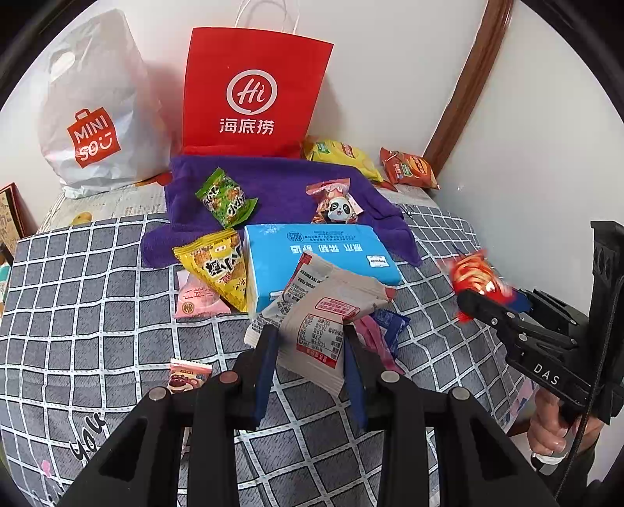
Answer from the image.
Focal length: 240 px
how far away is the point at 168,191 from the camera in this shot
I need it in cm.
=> Around 26.4 centimeters
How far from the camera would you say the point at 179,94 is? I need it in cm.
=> Around 32.2 centimeters
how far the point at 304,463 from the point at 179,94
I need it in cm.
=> Around 58.6 centimeters
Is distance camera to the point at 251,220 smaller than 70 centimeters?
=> Yep
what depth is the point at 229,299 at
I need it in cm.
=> Around 22.0 centimeters
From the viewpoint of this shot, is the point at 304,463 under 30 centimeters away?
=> Yep
